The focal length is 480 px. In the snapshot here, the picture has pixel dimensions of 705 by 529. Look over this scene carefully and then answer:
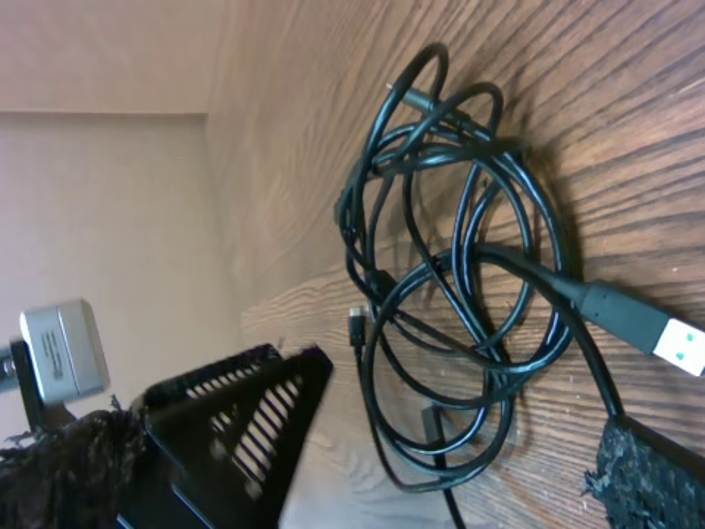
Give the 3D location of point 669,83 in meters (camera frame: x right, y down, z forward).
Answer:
(0.089, -0.051, 0.129)

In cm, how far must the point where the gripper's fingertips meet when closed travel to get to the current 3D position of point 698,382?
10.6

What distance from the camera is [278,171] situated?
20.33 inches

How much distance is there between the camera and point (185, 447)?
174mm

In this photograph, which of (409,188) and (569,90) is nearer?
(569,90)

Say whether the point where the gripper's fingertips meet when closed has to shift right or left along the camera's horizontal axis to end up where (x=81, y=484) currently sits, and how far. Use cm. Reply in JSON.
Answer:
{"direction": "left", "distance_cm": 4.8}

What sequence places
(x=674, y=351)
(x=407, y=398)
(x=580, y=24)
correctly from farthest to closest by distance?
(x=407, y=398)
(x=580, y=24)
(x=674, y=351)

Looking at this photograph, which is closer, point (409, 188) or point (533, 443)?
point (533, 443)

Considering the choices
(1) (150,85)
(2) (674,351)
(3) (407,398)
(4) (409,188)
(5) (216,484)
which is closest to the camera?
(2) (674,351)

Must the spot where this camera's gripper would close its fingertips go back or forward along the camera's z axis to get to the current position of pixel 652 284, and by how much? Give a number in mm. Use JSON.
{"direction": "forward", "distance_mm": 48}

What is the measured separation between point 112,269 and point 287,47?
628 millimetres

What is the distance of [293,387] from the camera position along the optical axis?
21.0 centimetres

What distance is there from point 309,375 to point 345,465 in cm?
28.9

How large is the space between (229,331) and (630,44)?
0.88 metres

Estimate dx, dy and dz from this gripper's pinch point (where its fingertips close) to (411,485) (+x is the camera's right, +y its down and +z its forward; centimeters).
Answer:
(3.5, 10.7, 20.9)

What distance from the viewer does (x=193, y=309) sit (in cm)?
91.7

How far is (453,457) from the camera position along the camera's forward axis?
0.891 ft

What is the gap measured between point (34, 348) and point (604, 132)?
0.754 ft

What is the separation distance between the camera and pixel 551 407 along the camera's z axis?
0.629 ft

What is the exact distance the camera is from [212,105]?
2.787ft

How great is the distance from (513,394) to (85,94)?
83.4 cm

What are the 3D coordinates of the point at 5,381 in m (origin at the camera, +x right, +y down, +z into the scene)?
(-0.146, 0.049, 0.204)

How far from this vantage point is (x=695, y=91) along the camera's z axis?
0.12 meters

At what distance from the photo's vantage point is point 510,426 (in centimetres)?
21.8

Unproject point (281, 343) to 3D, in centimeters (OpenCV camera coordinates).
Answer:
(-9.3, 10.4, 63.4)

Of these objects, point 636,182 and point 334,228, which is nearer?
point 636,182

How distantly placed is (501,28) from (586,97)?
5.1 cm
